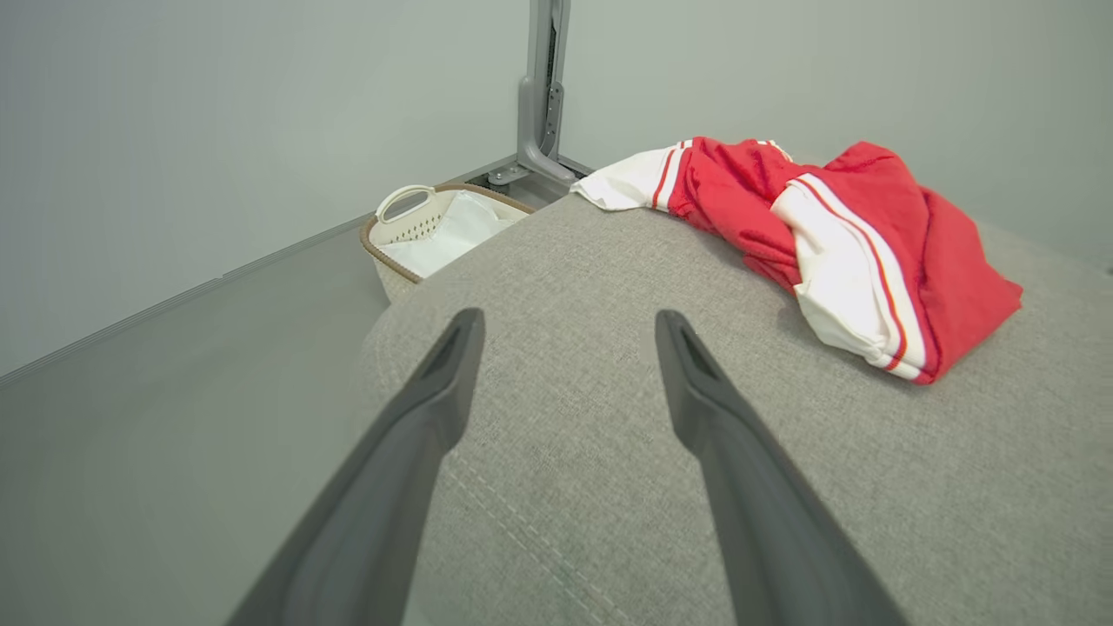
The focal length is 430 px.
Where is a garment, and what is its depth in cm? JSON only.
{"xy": [852, 236], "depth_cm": 24.3}
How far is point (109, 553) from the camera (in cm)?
39.0
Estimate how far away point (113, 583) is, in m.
0.37
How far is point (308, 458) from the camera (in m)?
0.49
